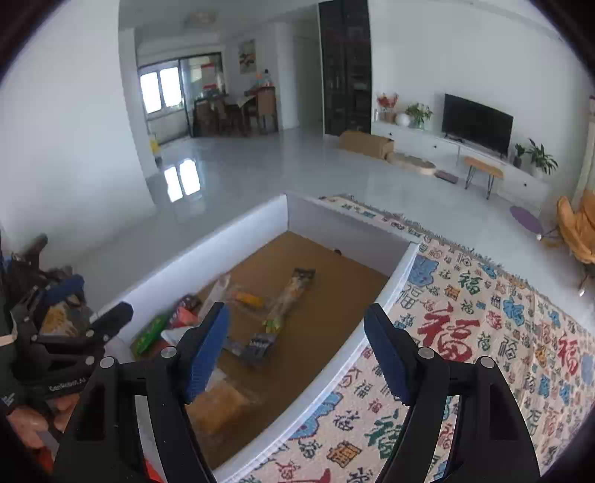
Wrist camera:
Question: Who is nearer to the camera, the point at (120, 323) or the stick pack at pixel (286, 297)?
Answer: point at (120, 323)

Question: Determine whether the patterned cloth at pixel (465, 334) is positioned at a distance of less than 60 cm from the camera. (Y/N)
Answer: Y

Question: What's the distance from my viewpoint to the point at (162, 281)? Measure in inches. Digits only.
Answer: 13.3

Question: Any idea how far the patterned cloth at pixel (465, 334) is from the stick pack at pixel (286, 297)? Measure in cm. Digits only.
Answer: 33.5

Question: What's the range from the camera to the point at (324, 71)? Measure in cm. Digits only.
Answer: 250.8

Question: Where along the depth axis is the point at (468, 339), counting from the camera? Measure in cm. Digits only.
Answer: 29.1

